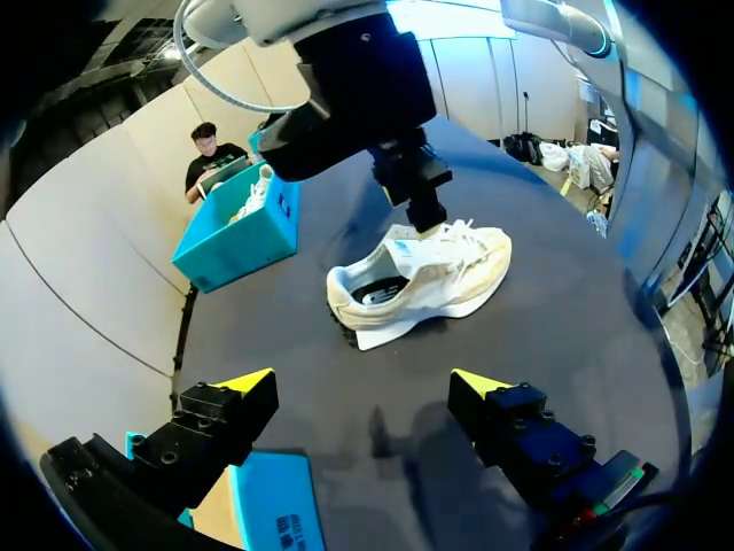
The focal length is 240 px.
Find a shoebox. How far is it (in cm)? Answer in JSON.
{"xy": [218, 251], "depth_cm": 47.1}
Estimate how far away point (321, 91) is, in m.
0.097
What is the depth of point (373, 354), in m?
0.338
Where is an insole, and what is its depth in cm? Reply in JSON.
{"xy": [379, 292], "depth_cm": 34.5}
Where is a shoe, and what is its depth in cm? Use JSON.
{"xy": [414, 280], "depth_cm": 27.2}
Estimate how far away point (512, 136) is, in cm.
176.0
